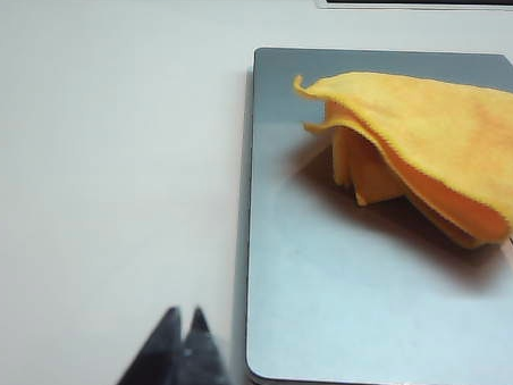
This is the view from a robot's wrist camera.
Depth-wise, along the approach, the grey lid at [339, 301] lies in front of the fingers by 0.109 m.
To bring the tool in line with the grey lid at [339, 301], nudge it right.
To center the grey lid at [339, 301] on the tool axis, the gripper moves 0.058 m to the right and 0.114 m down.
